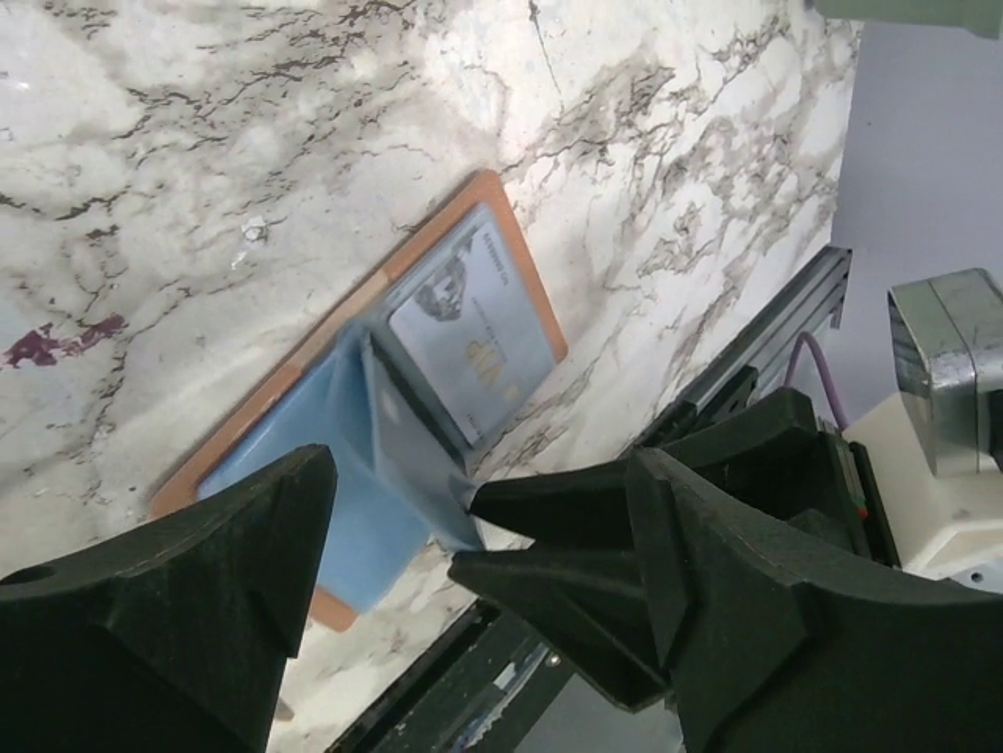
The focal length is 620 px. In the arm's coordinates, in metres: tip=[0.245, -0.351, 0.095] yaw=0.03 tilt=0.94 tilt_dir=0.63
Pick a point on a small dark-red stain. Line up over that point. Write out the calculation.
Small dark-red stain: at (39, 349)
Going straight down, the gripper lands at: (302, 378)
Error right in the picture ≈ -0.065 m
Error up in the picture ≈ 0.028 m
Picture right, in the arm's axes = (cos(yaw), sin(yaw)) = (cos(0.03), sin(0.03)) = (1.000, 0.030)
Picture up, in the arm's axes = (-sin(yaw), cos(yaw)) = (-0.030, 1.000)
Move = error right × picture right + error up × picture up = -0.065 × (1.000, 0.030) + 0.028 × (-0.030, 1.000) = (-0.066, 0.026) m
Goal = tip + move = (0.245, -0.351) + (-0.066, 0.026) = (0.179, -0.325) m
Length of the move = √((-0.066)² + 0.026²) = 0.071 m
Lined up already (within 0.02 m)? 0.071 ≥ 0.02, so no
